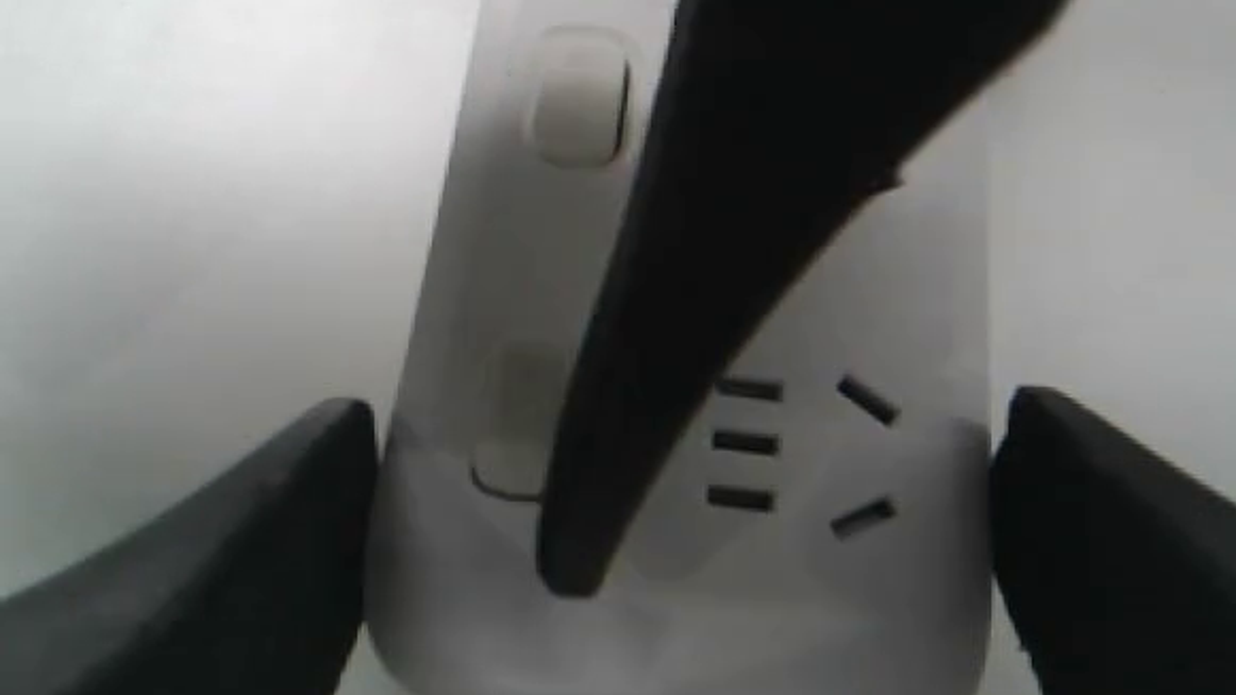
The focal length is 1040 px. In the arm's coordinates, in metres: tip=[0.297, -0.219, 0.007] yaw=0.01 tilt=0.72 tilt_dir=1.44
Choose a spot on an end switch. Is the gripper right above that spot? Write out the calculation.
End switch: at (513, 432)
Going straight down, the gripper lands at: (691, 512)
Offset right in the image ≈ -0.020 m
Offset up in the image ≈ 0.006 m
Image right, in the arm's axes = (cos(yaw), sin(yaw)) = (cos(0.01), sin(0.01)) = (1.000, 0.010)
Image up, in the arm's axes = (-sin(yaw), cos(yaw)) = (-0.010, 1.000)
Move = offset right · image right + offset up · image up = -0.020 · (1.000, 0.010) + 0.006 · (-0.010, 1.000) = (-0.020, 0.006) m
Target = tip + move = (0.297, -0.219) + (-0.020, 0.006) = (0.277, -0.213) m
Distance to move = √((-0.020)² + 0.006²) = 0.021 m
Lined up (within 0.02 m)? 0.021 ≥ 0.02, so no
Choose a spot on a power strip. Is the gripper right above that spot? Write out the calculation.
Power strip: at (894, 241)
Going straight down, the gripper lands at: (691, 512)
Offset right in the image ≈ 0.021 m
Offset up in the image ≈ 0.028 m
Image right, in the arm's axes = (cos(yaw), sin(yaw)) = (cos(0.01), sin(0.01)) = (1.000, 0.010)
Image up, in the arm's axes = (-sin(yaw), cos(yaw)) = (-0.010, 1.000)
Move = offset right · image right + offset up · image up = 0.021 · (1.000, 0.010) + 0.028 · (-0.010, 1.000) = (0.021, 0.028) m
Target = tip + move = (0.297, -0.219) + (0.021, 0.028) = (0.318, -0.191) m
Distance to move = √(0.021² + 0.028²) = 0.035 m
Lined up (within 0.02 m)? 0.035 ≥ 0.02, so no
